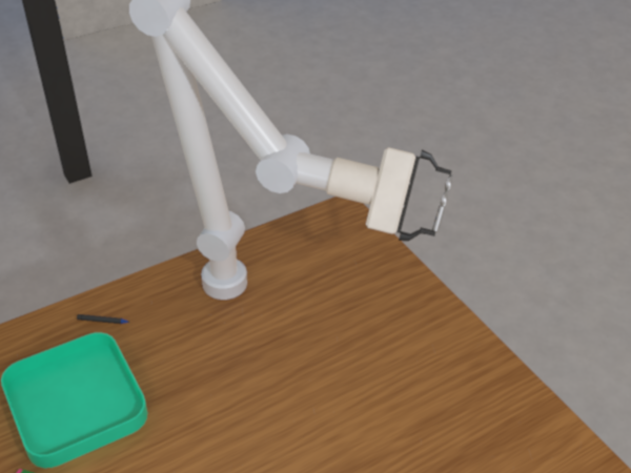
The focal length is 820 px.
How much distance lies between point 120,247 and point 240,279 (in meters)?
1.467

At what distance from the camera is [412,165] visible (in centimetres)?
113.6

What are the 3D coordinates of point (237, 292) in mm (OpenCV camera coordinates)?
(-135, 97, 1414)

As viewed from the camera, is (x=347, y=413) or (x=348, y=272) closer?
(x=347, y=413)

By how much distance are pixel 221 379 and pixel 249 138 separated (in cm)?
39.5

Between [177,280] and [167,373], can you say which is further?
[177,280]

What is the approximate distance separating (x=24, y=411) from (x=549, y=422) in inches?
31.27

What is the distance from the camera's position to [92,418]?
4.032 ft

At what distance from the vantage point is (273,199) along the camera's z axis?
2.978 metres

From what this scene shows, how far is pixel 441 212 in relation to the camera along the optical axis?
1.155 metres

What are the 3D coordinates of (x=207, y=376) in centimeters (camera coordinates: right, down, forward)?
(-17.0, 22.2, 129.5)

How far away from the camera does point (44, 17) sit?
2595 millimetres

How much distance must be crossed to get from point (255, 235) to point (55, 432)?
0.517 meters

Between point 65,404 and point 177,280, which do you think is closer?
point 65,404

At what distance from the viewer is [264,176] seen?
116.3 cm

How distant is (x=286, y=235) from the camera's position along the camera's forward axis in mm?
1543

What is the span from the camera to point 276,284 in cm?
144.8

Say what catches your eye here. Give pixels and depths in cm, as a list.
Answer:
- tray [74,399]: 125.4 cm
- pen [101,319]: 136.9 cm
